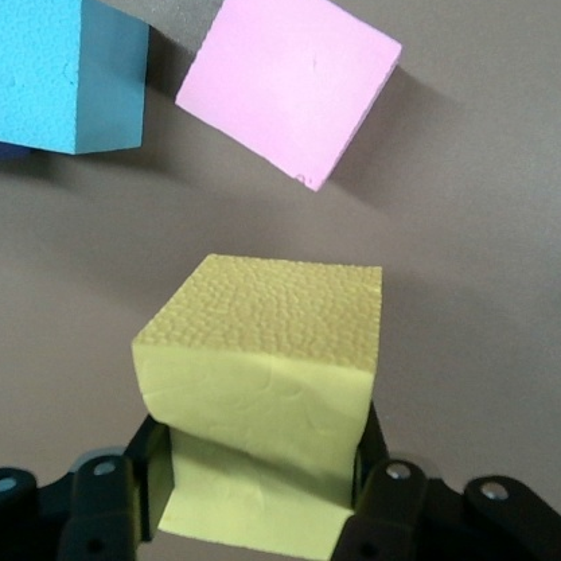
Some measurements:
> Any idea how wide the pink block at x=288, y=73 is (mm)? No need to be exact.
63 millimetres.
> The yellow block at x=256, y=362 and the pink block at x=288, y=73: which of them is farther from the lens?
The pink block.
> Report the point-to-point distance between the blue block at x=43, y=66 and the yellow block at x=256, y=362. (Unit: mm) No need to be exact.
148 millimetres.
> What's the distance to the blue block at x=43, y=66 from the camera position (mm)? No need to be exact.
197 millimetres.
